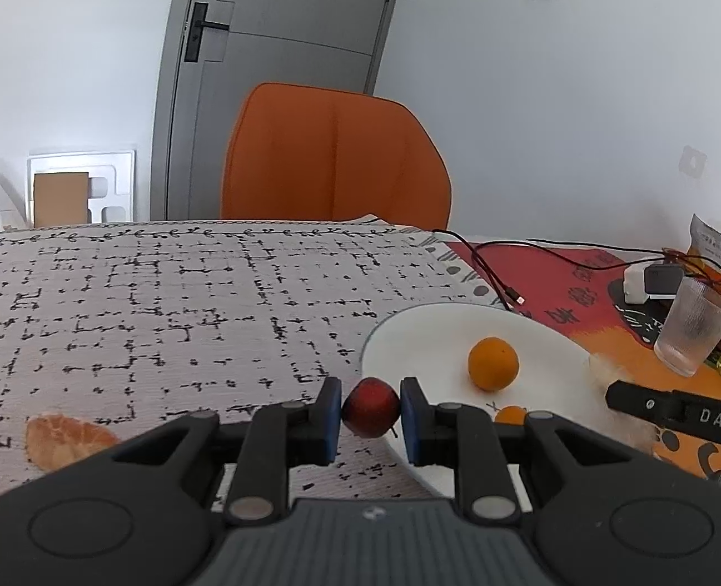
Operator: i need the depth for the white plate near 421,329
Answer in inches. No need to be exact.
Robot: 12 inches
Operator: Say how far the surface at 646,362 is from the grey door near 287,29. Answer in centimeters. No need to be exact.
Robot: 157 centimeters
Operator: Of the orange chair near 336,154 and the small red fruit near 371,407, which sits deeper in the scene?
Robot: the orange chair
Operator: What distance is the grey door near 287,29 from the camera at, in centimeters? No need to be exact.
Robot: 134 centimeters
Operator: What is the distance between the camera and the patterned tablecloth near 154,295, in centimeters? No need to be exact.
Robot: 31 centimeters
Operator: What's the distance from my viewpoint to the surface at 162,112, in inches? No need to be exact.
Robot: 52 inches
